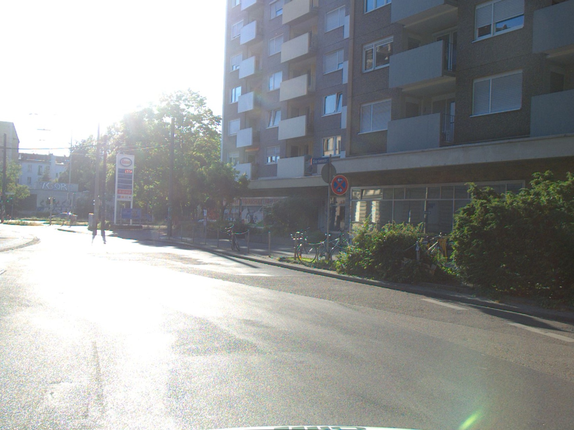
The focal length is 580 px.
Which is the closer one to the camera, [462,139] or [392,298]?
[392,298]

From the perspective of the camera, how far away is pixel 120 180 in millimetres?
59139

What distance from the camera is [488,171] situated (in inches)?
857

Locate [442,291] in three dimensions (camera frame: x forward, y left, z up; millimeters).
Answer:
(12591, -3371, -1581)

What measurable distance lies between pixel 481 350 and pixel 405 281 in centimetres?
747

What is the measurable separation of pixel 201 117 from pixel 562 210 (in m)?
59.9

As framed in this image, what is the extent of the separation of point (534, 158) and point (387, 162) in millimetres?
6461

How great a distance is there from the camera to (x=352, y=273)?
16.1 m

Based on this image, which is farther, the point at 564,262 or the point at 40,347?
the point at 564,262

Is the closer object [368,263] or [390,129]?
[368,263]

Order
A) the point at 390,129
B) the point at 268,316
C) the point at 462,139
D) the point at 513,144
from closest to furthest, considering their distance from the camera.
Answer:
the point at 268,316, the point at 513,144, the point at 462,139, the point at 390,129

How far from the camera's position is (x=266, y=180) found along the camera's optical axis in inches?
1705

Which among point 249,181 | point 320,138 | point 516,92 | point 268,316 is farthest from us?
point 249,181

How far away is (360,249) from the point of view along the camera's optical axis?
16132 millimetres

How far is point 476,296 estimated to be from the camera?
11.8 meters

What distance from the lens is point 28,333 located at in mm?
7522

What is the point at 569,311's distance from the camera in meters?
10.1

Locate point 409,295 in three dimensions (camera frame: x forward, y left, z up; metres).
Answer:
(12.37, -2.62, -1.64)

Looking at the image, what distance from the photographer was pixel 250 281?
14033mm

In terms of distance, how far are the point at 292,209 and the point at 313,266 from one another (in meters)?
14.9

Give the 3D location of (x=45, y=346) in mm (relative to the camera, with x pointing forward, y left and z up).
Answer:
(6666, 2777, -1442)

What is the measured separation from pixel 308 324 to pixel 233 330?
112 centimetres

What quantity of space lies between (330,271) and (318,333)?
8.89m
